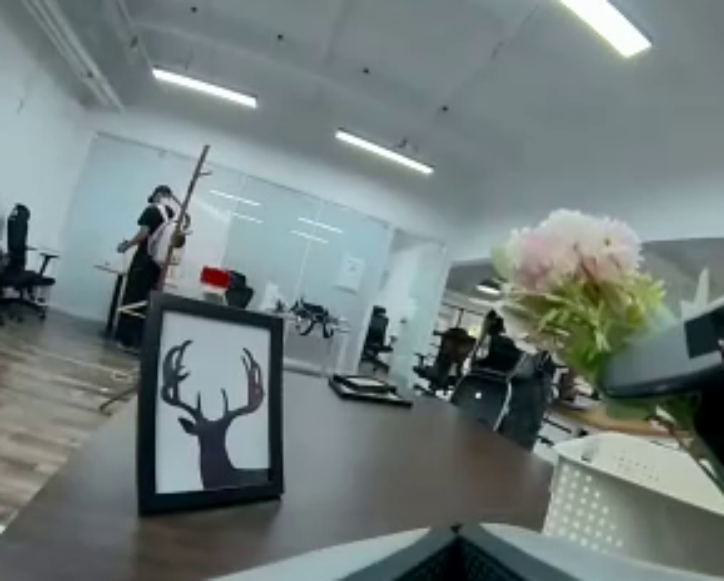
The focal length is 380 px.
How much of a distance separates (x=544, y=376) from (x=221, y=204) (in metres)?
4.48

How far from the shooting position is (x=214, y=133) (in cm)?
493.6

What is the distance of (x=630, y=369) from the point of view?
0.531ft

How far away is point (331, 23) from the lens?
364.0cm

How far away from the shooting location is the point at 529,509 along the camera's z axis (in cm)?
45.3

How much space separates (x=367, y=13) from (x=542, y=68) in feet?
5.67

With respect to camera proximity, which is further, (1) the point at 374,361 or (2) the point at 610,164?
(1) the point at 374,361

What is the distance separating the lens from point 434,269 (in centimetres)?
552.7

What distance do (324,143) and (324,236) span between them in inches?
51.04

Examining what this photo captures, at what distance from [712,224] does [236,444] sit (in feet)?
10.13

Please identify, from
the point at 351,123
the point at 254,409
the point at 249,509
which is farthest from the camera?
the point at 351,123

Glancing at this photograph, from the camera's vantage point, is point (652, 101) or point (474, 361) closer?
point (474, 361)

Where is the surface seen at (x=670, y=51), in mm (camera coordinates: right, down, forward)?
(2184, -1947, 2065)

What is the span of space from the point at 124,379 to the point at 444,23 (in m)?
4.04

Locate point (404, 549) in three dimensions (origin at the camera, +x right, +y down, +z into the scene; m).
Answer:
(0.008, 0.066, 0.083)

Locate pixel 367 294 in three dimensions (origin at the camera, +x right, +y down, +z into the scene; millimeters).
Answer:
(63, 49, 5266)

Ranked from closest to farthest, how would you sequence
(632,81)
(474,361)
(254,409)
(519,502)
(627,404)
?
(627,404), (254,409), (519,502), (474,361), (632,81)

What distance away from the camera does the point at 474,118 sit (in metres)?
4.23

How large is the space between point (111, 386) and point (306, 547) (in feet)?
10.11

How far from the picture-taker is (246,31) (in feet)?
13.54

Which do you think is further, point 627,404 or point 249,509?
point 249,509

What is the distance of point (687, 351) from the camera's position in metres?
0.13

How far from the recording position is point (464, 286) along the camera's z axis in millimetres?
5617
